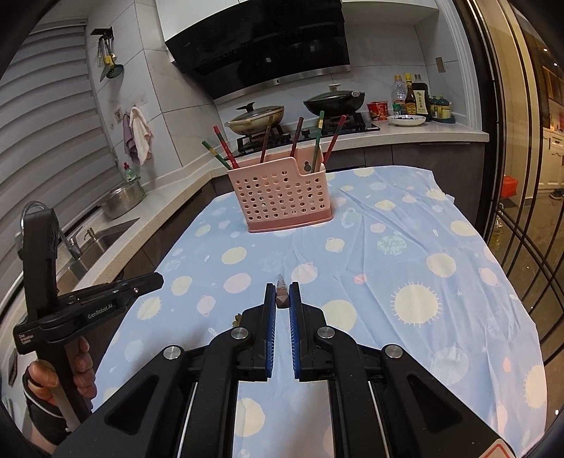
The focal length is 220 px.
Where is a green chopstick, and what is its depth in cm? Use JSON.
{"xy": [322, 113], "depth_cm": 38.1}
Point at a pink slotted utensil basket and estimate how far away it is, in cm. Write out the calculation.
Pixel: (279, 194)
Endpoints: (238, 199), (326, 182)
Apparent size = sqrt((326 - 238)^2 + (199 - 182)^2) = 90 px
Physical size ≈ 17.8 cm
Depth = focal length * physical size / apparent size = 220 * 17.8 / 90 = 43.5 cm
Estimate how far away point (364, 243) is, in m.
0.35
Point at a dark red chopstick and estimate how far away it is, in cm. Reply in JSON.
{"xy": [216, 129], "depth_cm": 40.8}
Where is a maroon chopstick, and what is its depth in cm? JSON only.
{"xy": [343, 118], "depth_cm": 31.6}
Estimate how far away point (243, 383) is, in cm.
20.4
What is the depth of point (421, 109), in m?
0.82
